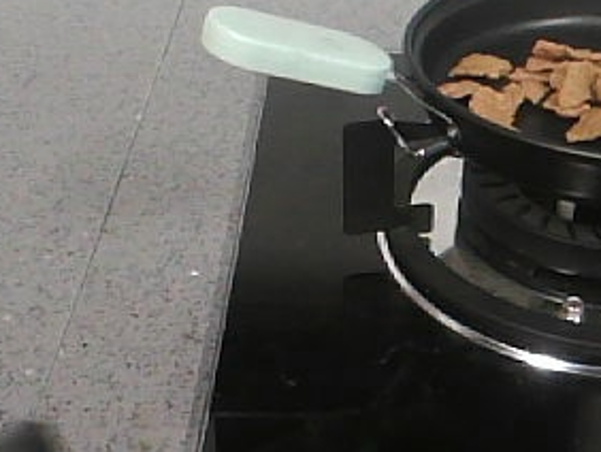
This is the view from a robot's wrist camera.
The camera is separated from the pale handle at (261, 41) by 12.9 in.
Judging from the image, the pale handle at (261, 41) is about 2.5 in long.
